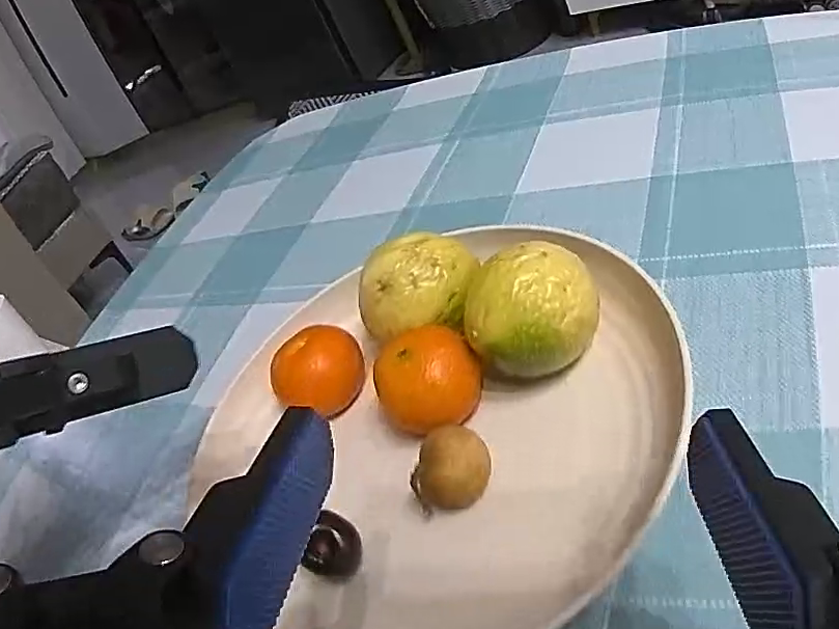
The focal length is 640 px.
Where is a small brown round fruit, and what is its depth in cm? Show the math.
Position in the image: (452, 467)
Edges: (418, 460), (489, 479)
Apparent size = √((489 − 418)² + (479 − 460)²) = 73 px
Actual size ≈ 2.4 cm
Depth = focal length × actual size / apparent size = 640 × 2.4 / 73 = 21.0 cm
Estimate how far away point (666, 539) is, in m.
0.18
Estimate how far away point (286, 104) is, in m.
2.09
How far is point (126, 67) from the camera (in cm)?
232.7
